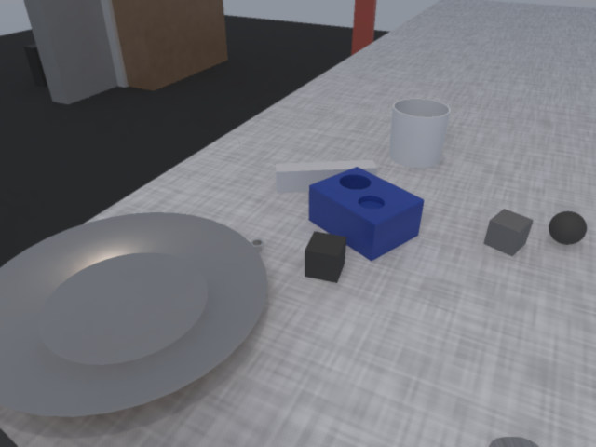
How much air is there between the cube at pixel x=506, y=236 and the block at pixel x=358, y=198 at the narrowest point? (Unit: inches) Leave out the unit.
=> 1.9
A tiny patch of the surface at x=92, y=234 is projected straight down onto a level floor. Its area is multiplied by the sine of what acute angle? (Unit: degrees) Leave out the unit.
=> 79
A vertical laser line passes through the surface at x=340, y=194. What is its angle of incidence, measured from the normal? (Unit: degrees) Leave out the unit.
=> 0
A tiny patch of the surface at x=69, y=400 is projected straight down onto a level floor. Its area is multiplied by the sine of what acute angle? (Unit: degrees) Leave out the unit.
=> 79
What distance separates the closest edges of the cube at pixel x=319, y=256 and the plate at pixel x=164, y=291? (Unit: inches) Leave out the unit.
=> 1.1
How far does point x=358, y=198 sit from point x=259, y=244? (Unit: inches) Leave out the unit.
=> 3.3
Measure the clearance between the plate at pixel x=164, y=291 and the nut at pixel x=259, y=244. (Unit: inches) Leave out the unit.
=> 0.4
